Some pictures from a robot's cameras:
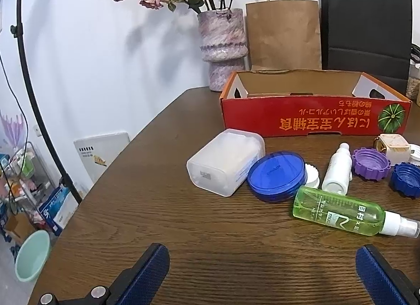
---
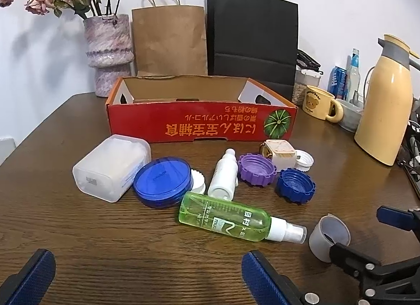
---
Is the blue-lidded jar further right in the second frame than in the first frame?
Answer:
no
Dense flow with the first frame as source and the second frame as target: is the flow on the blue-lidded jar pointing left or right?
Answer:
left
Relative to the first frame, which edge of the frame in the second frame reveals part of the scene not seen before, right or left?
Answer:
right
